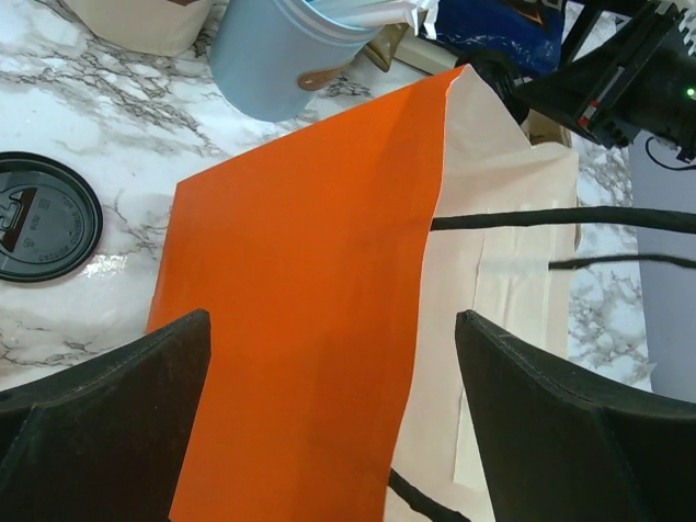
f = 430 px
> Tell me how far into the scene the loose black lid seen at (43,230) sits, measured from the camera.
It's roughly 31.6 centimetres from the lens.
> Which of these is closer to the viewer: point (24,43) or point (535,350)?
Point (535,350) is nearer.
> need distance the loose black lid seen at (43,230) to point (159,407)
Somewhere around 28.0 centimetres.
> Say the depth of point (159,407).
That's 10.8 centimetres.
> At what distance from the camera does point (80,97) appear?
About 34.6 centimetres.
> What's the range from the camera to point (58,345)?
The depth is 31.6 centimetres.
> Find the distance between point (68,121) and the camera.
Roughly 33.9 centimetres from the viewpoint.
> What distance separates point (67,115) from the camera?
33.9 centimetres or so.
